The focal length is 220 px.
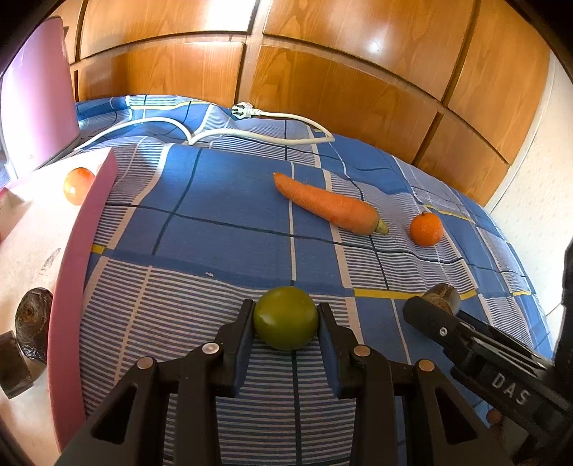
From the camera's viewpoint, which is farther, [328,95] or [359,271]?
[328,95]

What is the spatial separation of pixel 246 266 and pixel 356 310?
0.262 feet

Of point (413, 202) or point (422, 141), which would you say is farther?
point (422, 141)

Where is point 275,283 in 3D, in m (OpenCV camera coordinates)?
(-0.006, 0.021, 0.141)

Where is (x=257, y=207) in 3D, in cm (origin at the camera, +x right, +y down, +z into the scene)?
(-2.3, -3.6, 18.4)

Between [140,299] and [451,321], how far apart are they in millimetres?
181

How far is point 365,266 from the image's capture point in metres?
0.171

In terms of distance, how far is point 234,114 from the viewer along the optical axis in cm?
32.1

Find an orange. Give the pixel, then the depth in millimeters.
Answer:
(425, 229), 193 millimeters

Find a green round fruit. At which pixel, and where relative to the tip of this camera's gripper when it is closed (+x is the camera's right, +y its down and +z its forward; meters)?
(285, 317), offset (0.001, -0.004, -0.031)

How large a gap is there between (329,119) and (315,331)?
0.375 metres

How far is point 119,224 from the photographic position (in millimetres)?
135

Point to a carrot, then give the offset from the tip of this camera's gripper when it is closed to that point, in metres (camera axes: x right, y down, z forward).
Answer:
(330,206), offset (0.039, -0.072, 0.054)

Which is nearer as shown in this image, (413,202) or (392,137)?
(413,202)

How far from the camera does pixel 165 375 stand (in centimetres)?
6.4

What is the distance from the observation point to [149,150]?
182 mm

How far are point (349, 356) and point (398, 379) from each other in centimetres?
2.2

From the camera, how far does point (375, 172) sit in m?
0.287

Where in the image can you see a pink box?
(82, 244)

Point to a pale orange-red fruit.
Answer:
[77,184]

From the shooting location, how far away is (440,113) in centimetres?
30.9

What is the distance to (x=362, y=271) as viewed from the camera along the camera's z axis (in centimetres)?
16.6

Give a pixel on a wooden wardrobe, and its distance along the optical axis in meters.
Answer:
(340, 64), 0.266 meters
